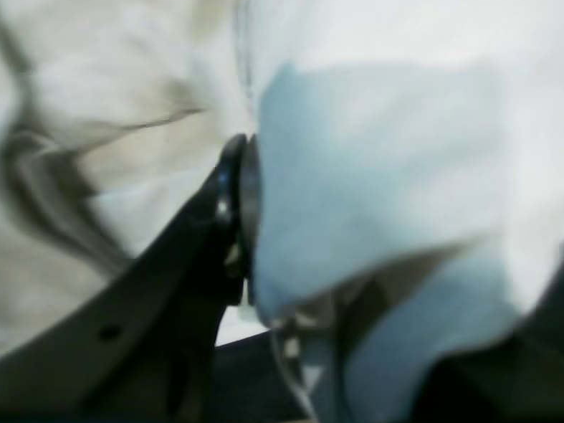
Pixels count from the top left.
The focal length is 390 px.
[request] distance the T-shirt at pixel (x=40, y=116) and the spot at pixel (x=67, y=208)
In centimeters, please.
[reply] Approximately 4.3cm.
[request] Depth-wise, the spot at pixel (x=147, y=216) or the spot at pixel (x=108, y=5): which comes first?
[reply] The spot at pixel (x=108, y=5) sits closer.
[request] The T-shirt at pixel (x=40, y=116) is less than 10cm from camera, true?
[reply] nope
[request] Check which of the spot at pixel (x=59, y=56) and the spot at pixel (x=67, y=208) is farther from the camera.
[reply] The more distant is the spot at pixel (x=67, y=208).
